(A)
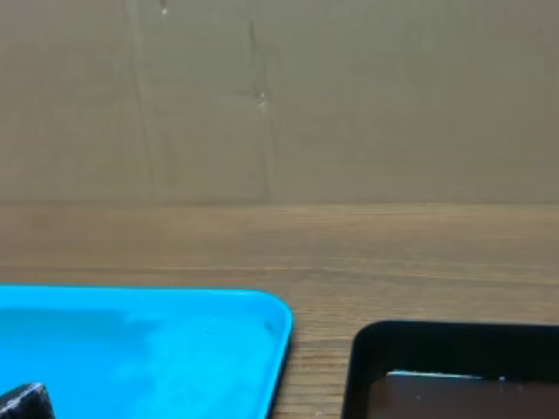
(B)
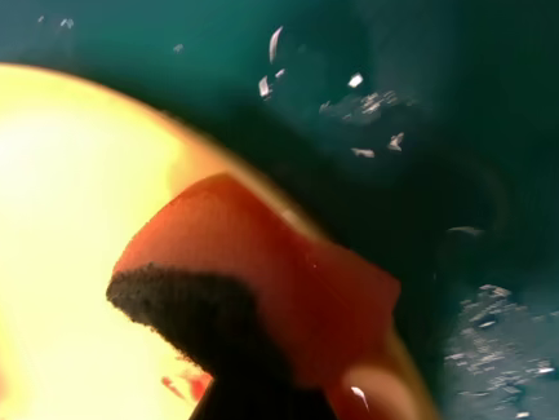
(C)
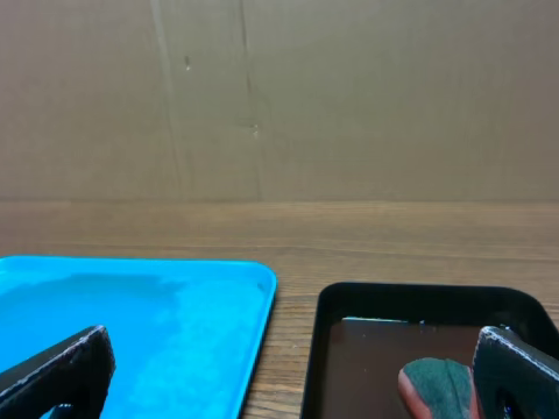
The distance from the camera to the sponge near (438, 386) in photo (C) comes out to 10.3 in.
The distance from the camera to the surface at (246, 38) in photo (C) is 22.4 in.
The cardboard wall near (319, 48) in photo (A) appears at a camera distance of 23.1 in.
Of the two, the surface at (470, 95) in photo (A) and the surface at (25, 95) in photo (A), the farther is the surface at (25, 95) in photo (A).
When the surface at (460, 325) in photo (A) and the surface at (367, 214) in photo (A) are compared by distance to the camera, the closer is the surface at (460, 325) in photo (A).
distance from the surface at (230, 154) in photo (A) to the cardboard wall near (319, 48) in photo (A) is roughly 6.5 in
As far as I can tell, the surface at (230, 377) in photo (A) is 15.1 in from the camera.
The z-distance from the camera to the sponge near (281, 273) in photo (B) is 3.4 in.
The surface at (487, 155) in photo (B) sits 3.0 in from the camera.
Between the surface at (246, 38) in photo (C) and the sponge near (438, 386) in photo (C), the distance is 20.3 in.
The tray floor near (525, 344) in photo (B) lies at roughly 3.4 in from the camera.
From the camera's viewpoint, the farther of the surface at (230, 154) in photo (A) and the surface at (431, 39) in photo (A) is the surface at (230, 154) in photo (A).
